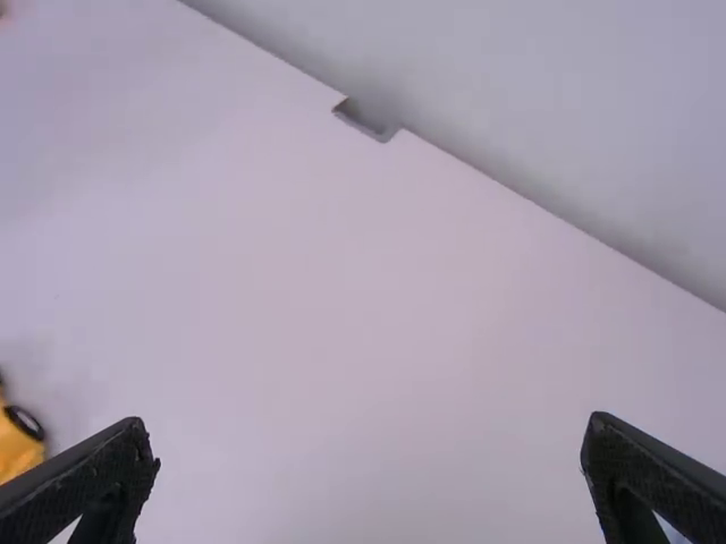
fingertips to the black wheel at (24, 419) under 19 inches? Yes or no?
Yes
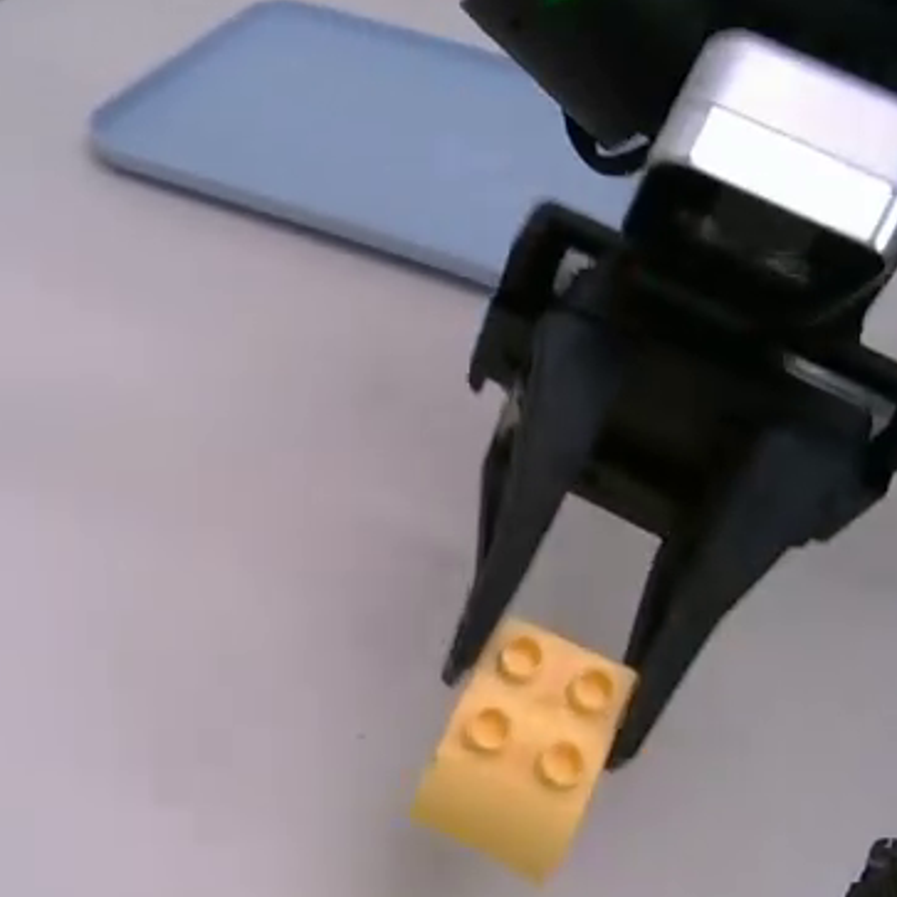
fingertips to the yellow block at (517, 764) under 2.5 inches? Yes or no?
No
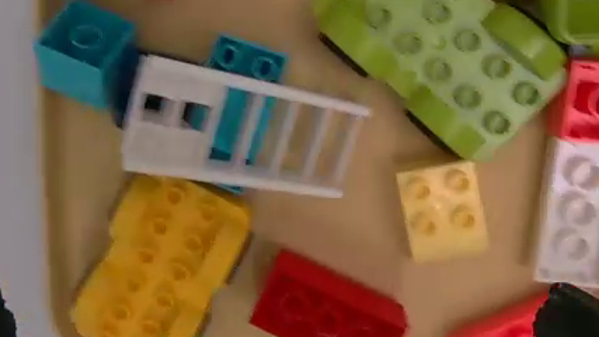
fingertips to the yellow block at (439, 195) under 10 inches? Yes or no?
Yes
